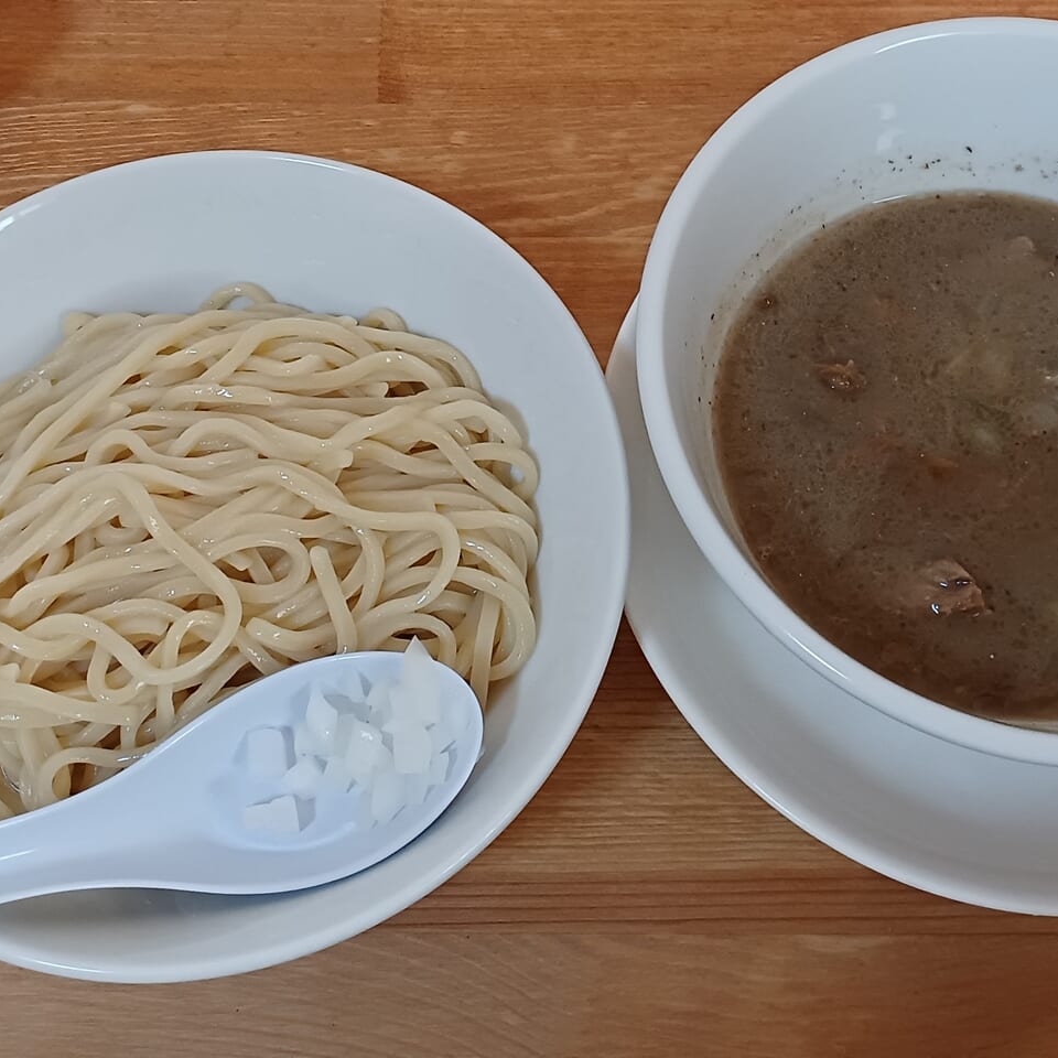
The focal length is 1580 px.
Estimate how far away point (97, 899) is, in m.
0.37
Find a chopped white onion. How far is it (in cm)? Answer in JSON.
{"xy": [358, 746], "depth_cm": 37.6}
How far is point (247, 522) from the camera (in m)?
0.41
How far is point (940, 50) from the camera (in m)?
0.40
